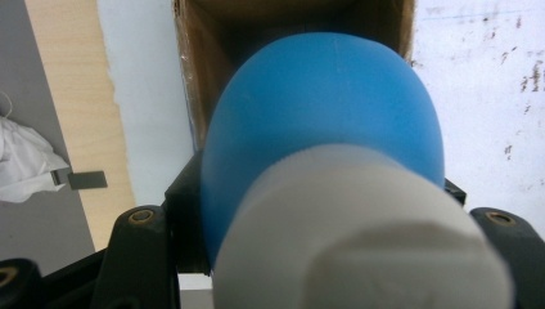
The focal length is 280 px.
Depth of the blue bottle seen at (x=321, y=110) from the viewer (m)? Round it. Just the number.
0.08
Checking: how far is pixel (x=118, y=75) from my camera right now (m)? Round it. Just the number.
0.29
Looking at this photo, what's the depth of pixel (x=44, y=159) (m)? Round it. Just the number.
0.99
What distance is pixel (x=127, y=25) from the camera at (m)? Round it. Just the number.
0.27
Tell me the distance from the camera to pixel (x=44, y=45). Measure in m. Round it. Just the number.
0.29
